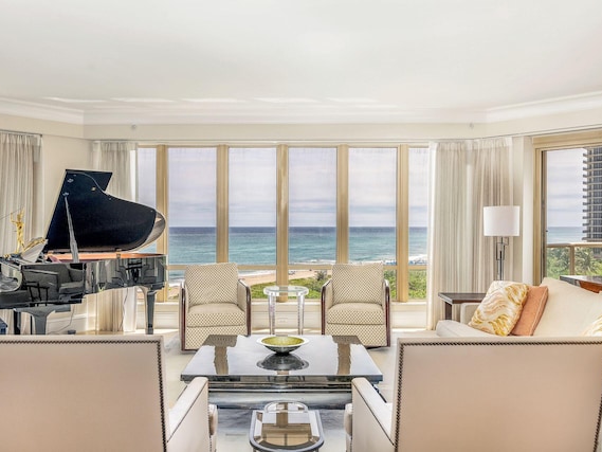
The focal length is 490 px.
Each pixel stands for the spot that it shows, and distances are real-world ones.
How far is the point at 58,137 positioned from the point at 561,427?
5.68 metres

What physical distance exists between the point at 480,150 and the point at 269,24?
3.54 meters

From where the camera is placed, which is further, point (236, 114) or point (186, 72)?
point (236, 114)

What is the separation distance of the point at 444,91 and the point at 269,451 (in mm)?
3961

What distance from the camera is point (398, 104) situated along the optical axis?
5476mm

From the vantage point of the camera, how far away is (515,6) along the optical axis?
9.88 ft

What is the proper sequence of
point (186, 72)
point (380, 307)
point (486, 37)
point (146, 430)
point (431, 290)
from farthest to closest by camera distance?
1. point (431, 290)
2. point (380, 307)
3. point (186, 72)
4. point (486, 37)
5. point (146, 430)

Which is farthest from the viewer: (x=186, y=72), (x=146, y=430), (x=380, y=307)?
(x=380, y=307)

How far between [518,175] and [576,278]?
209 centimetres

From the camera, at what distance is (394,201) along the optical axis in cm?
644

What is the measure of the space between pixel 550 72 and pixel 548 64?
26 centimetres

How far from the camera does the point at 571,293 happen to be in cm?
340

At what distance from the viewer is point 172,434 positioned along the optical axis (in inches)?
70.9

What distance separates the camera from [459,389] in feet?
5.79

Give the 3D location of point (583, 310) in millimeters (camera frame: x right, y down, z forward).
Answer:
(1785, 535, 3165)

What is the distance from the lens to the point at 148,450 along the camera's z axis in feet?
5.74

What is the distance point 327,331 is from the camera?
4.90m

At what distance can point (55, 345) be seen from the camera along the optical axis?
169cm

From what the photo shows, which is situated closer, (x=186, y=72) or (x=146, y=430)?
(x=146, y=430)

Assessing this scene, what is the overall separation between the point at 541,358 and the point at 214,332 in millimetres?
3421

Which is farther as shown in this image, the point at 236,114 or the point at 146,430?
the point at 236,114

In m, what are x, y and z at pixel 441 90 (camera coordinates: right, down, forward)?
(1.39, -1.34, 4.92)

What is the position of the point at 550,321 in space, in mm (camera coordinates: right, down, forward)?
(1694, 647, 3393)
